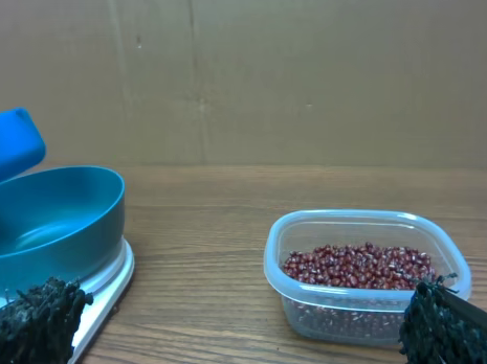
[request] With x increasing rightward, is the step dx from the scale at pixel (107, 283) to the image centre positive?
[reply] Yes
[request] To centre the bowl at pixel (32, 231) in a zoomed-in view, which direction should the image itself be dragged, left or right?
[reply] Right
